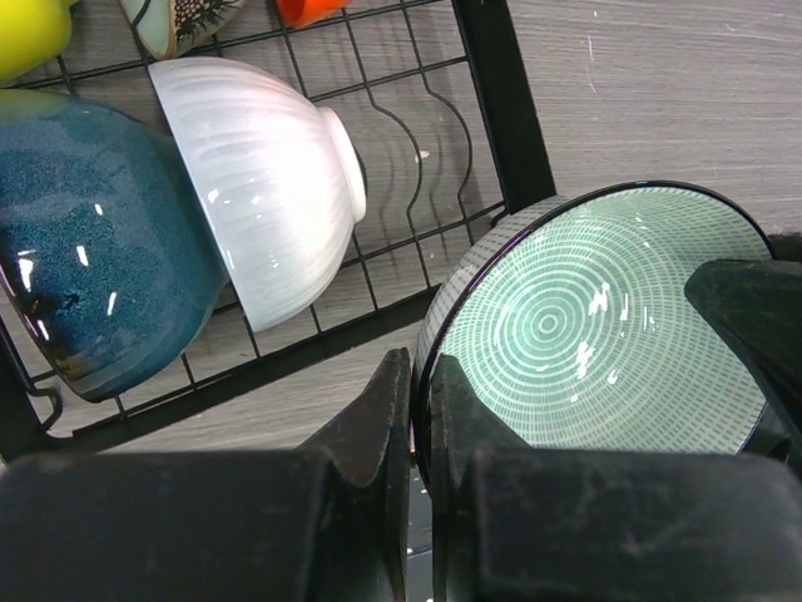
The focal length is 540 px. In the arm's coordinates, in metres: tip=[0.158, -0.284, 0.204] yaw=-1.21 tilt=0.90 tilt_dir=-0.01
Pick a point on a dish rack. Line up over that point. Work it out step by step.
Dish rack: at (19, 404)
Where the gripper would land: (291, 319)
Error right in the image ≈ -0.125 m
Error up in the image ≈ -0.030 m
Image right, in the arm's axes = (cos(yaw), sin(yaw)) = (cos(-1.21), sin(-1.21)) = (0.353, -0.936)
Image up, in the arm's axes = (-sin(yaw), cos(yaw)) = (0.936, 0.353)
Move = error right × image right + error up × image up = -0.125 × (0.353, -0.936) + (-0.030) × (0.936, 0.353) = (-0.072, 0.106) m
Goal = tip + move = (0.158, -0.284) + (-0.072, 0.106) = (0.086, -0.178) m
Distance to move = √((-0.072)² + 0.106²) = 0.128 m
Lined up before the move (within 0.02 m)? 0.128 ≥ 0.02, so no
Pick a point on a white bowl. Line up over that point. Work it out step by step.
White bowl: at (266, 149)
Where the gripper would land: (291, 319)
Error right in the image ≈ -0.030 m
Error up in the image ≈ 0.071 m
Image right, in the arm's axes = (cos(yaw), sin(yaw)) = (cos(-1.21), sin(-1.21)) = (0.353, -0.936)
Image up, in the arm's axes = (-sin(yaw), cos(yaw)) = (0.936, 0.353)
Move = error right × image right + error up × image up = -0.030 × (0.353, -0.936) + 0.071 × (0.936, 0.353) = (0.056, 0.053) m
Goal = tip + move = (0.158, -0.284) + (0.056, 0.053) = (0.214, -0.231) m
Distance to move = √(0.056² + 0.053²) = 0.077 m
Lined up before the move (within 0.02 m)? 0.077 ≥ 0.02, so no
